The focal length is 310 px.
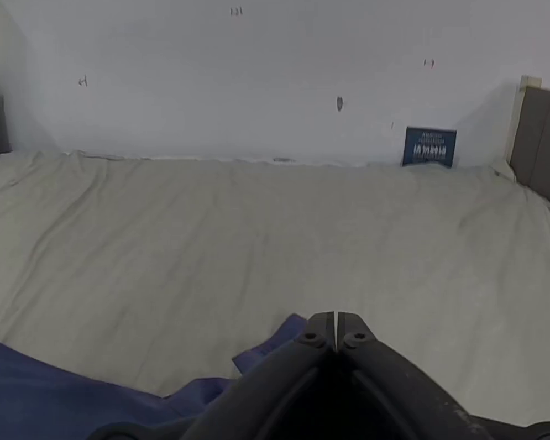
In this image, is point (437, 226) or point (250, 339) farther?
point (437, 226)

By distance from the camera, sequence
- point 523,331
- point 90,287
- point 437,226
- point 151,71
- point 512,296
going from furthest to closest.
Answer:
point 151,71, point 437,226, point 90,287, point 512,296, point 523,331

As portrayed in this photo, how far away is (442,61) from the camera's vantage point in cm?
78.2

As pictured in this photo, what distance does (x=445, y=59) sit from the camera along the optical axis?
0.78 m

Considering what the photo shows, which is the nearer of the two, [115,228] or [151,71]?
[115,228]

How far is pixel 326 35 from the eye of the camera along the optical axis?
81.5 centimetres

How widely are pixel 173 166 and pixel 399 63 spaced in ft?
2.48

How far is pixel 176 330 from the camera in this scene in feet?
1.25

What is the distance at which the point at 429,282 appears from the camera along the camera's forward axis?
0.42 metres

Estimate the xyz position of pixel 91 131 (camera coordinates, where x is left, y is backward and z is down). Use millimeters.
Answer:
(747, -1105, -319)

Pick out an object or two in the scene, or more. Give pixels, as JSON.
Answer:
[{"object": "shirt", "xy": [12, 404]}]

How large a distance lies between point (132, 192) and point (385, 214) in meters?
0.60

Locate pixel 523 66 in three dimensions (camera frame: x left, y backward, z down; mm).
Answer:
(-806, -717, -500)

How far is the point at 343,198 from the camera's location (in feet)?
2.31

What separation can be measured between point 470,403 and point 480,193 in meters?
0.60

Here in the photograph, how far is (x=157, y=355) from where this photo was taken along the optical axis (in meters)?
0.35

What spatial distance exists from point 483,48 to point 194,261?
100.6cm

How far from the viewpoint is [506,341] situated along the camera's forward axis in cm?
30.1
